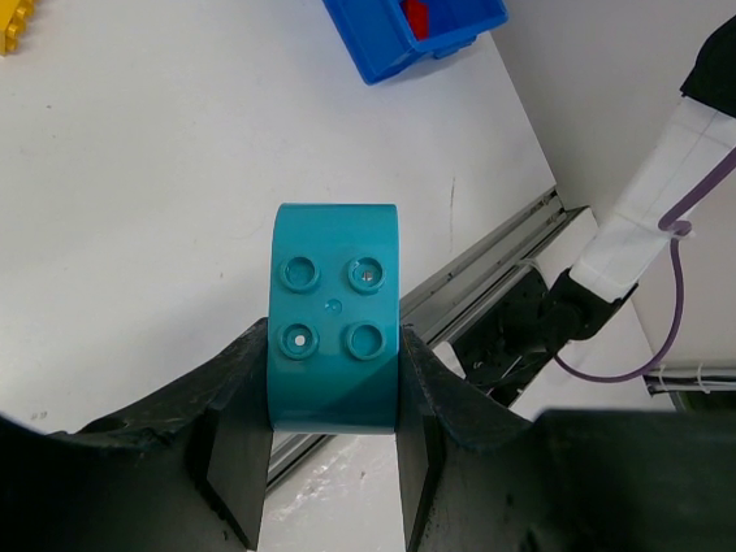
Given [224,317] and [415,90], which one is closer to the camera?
[224,317]

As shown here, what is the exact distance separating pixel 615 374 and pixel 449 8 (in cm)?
57.1

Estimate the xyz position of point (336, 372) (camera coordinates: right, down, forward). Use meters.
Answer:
(-0.008, 0.023, 0.124)

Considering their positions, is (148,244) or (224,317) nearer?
(148,244)

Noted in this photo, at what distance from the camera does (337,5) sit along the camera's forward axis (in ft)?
1.786

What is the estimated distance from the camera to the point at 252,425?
112 millimetres

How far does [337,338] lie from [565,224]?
720 mm

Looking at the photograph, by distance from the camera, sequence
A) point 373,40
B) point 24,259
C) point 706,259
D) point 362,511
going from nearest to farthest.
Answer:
point 24,259 → point 362,511 → point 373,40 → point 706,259

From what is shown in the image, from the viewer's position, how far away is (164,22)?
1.437 ft

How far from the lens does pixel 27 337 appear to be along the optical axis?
33.6 cm

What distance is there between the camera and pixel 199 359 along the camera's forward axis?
405 mm

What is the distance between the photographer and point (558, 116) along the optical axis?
0.775 m

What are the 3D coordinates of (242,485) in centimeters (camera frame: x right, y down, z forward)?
(-2.5, 4.2, 10.2)

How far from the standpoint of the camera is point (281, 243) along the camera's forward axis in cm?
12.8

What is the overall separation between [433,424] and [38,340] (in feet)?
1.153

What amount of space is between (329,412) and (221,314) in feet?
1.047

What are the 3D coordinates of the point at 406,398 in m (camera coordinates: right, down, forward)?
(0.008, 0.027, 0.111)

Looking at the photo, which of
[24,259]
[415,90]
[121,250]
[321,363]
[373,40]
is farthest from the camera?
[415,90]

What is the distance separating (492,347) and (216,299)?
33.0cm

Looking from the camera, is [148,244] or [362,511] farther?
[362,511]

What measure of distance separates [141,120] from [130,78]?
0.036 meters

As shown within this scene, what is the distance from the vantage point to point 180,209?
41.7cm

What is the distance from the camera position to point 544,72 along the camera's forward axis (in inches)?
29.93
